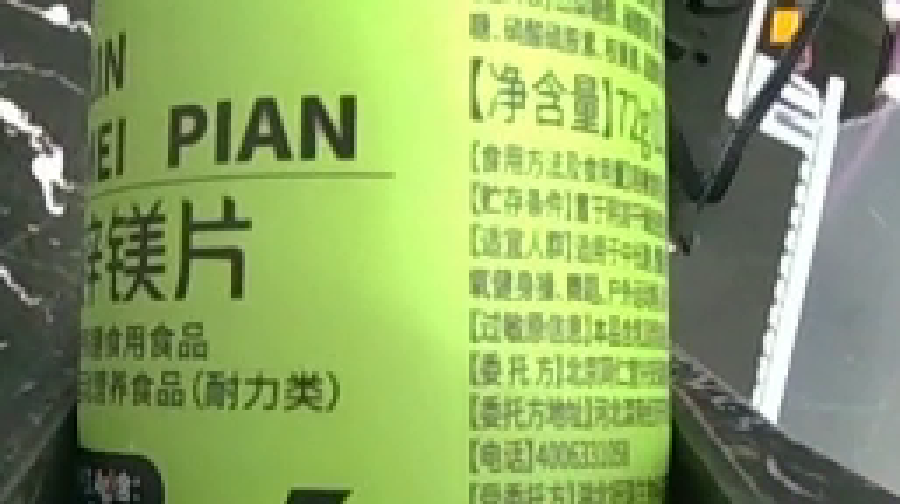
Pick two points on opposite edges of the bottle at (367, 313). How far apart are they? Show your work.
True size ≈ 4.5 cm
Opposite edges: (85, 313), (667, 313)
Size in pixels = 667 − 85 = 582 px
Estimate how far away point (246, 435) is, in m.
0.092
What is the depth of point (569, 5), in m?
0.100
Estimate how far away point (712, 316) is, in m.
0.466
